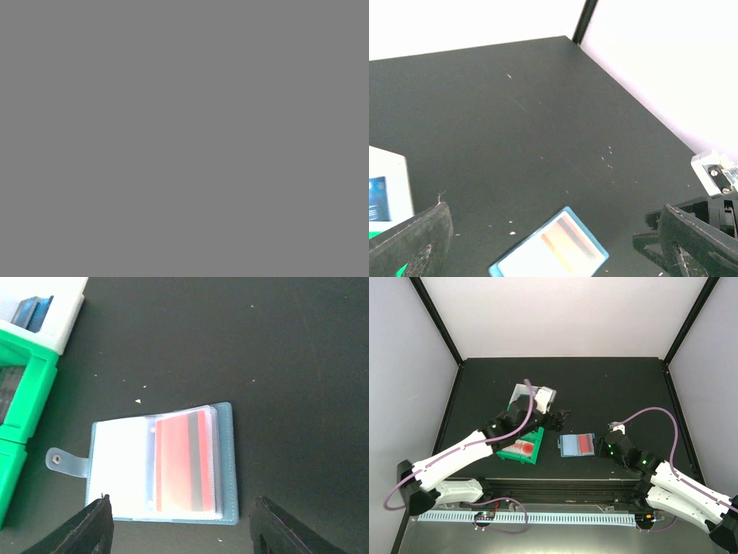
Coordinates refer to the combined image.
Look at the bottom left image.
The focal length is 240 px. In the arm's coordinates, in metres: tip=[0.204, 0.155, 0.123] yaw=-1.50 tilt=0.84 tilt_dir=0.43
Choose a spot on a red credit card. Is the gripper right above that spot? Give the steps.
Red credit card: pixel (184, 463)
Going straight down, the gripper lands at: (231, 508)
Gap right in the picture ≈ -0.037 m
Gap up in the picture ≈ 0.038 m
Picture right, in the arm's axes = (cos(yaw), sin(yaw)) = (cos(-1.50), sin(-1.50)) = (0.071, -0.997)
Picture up, in the arm's axes = (-sin(yaw), cos(yaw)) = (0.997, 0.071)
Move = gap right × picture right + gap up × picture up = -0.037 × (0.071, -0.997) + 0.038 × (0.997, 0.071) = (0.035, 0.040) m
Goal = tip + move = (0.204, 0.155) + (0.035, 0.040) = (0.239, 0.195) m
Distance to move = √(0.035² + 0.040²) = 0.053 m
Lined up (within 0.02 m)? 0.053 ≥ 0.02, so no
